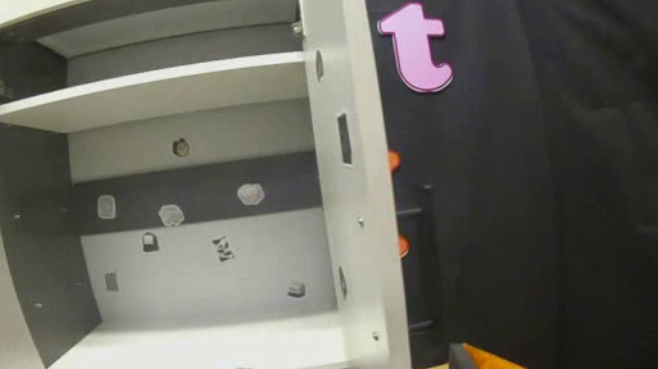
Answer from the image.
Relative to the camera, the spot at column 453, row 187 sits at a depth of 110.3 centimetres.
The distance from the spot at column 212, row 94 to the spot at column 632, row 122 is 107.7 centimetres.
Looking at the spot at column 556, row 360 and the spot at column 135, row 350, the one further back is the spot at column 556, row 360.
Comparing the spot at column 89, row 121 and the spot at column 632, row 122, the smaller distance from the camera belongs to the spot at column 89, row 121.
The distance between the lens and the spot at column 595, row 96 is 102.0 centimetres.
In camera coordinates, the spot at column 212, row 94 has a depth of 67.5 centimetres.
